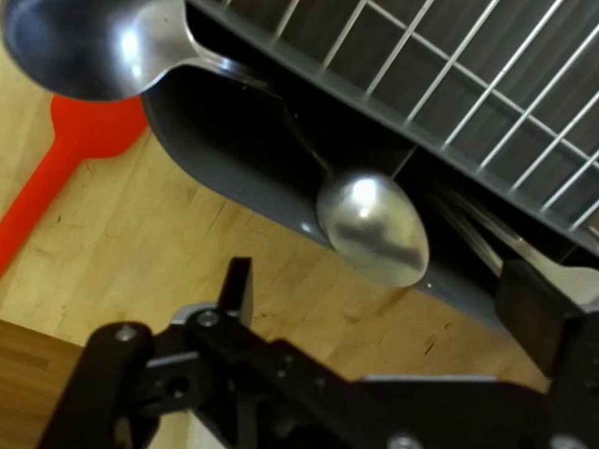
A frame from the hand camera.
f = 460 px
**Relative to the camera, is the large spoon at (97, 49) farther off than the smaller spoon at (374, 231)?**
no

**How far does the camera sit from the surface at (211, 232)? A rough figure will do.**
approx. 36 centimetres

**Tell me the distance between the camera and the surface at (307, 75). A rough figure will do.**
approx. 15 centimetres

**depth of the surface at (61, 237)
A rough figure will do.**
approx. 35 centimetres

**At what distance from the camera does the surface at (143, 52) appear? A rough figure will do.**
approx. 13 centimetres

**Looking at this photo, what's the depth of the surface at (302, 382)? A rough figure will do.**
approx. 9 centimetres

